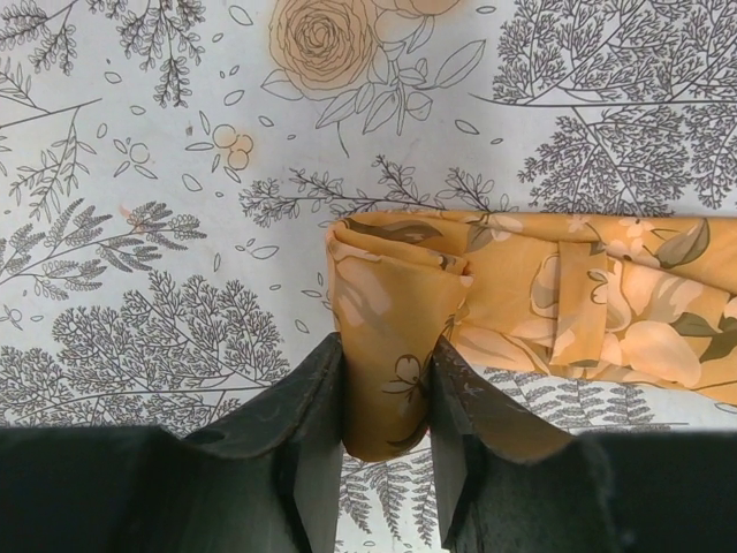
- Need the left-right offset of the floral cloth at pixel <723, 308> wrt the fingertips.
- Right: 10.8 centimeters
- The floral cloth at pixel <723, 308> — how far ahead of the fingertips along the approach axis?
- 1.4 centimeters
